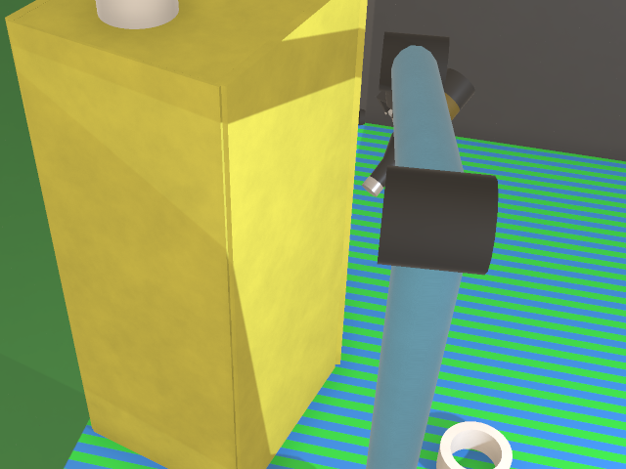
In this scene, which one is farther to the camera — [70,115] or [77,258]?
[77,258]

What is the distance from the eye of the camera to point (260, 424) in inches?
48.89

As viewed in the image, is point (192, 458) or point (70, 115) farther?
point (192, 458)

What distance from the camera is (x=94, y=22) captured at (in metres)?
0.925

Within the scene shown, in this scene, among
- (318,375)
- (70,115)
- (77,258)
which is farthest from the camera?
(318,375)

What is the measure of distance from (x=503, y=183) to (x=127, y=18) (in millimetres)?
1165

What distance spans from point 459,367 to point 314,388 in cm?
25.8

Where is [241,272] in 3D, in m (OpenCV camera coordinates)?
(-0.082, 0.043, 1.007)

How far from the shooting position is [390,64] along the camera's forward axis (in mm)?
1104

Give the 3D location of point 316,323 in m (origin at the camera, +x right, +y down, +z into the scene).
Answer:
(0.005, 0.134, 1.319)

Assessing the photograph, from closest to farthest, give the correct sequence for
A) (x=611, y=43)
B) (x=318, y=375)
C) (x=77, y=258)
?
(x=77, y=258) < (x=318, y=375) < (x=611, y=43)

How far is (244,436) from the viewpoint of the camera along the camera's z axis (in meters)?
1.196

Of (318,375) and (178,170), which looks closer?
(178,170)

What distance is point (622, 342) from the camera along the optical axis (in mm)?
1552

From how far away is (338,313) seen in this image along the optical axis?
4.625 feet

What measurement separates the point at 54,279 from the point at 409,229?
214.9 cm

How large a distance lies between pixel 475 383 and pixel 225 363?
54.2 centimetres

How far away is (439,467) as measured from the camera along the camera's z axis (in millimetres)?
1317

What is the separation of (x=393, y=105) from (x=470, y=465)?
2.135ft

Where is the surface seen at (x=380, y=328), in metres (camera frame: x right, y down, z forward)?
(0.120, 0.167, 1.560)

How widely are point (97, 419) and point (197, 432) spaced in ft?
0.681

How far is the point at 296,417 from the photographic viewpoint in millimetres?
1386

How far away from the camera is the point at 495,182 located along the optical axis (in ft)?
2.140
